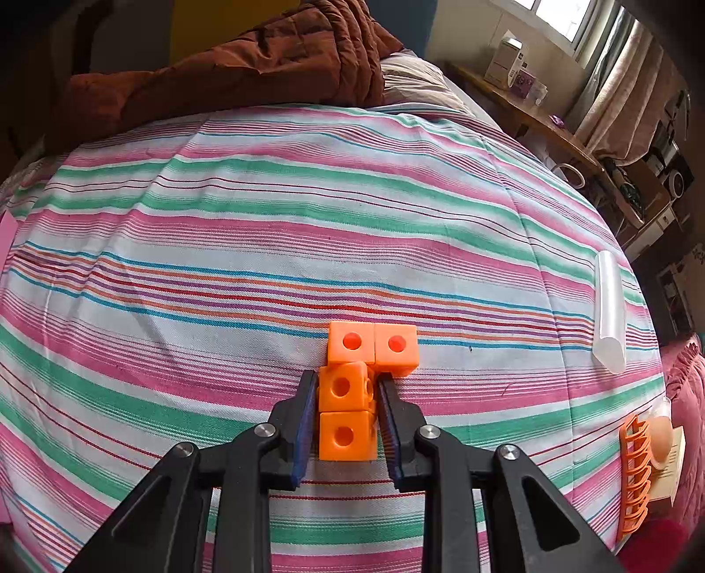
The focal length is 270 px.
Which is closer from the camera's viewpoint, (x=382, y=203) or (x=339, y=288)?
(x=339, y=288)

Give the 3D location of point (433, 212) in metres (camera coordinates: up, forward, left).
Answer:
(0.073, 0.190, -0.066)

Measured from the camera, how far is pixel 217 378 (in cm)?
11.3

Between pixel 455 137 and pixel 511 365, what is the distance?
0.911 ft

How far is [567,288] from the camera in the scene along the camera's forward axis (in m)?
0.19

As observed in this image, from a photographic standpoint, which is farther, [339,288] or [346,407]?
[339,288]

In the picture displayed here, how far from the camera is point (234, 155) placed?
7.17 inches

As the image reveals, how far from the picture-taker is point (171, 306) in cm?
12.4

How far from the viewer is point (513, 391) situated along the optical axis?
0.14 meters

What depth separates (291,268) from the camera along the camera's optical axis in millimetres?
147

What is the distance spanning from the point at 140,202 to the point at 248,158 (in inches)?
3.64

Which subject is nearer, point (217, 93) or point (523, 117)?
point (217, 93)

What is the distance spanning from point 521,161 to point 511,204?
0.494 feet

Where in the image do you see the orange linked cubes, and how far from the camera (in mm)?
[347, 396], 103 mm

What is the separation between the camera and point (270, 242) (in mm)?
152

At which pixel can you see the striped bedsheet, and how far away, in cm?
(264, 246), 15.1 cm

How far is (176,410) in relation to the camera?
0.10 meters

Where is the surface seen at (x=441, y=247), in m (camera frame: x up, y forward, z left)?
(0.041, 0.174, -0.064)

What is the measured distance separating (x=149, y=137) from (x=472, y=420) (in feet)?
1.22
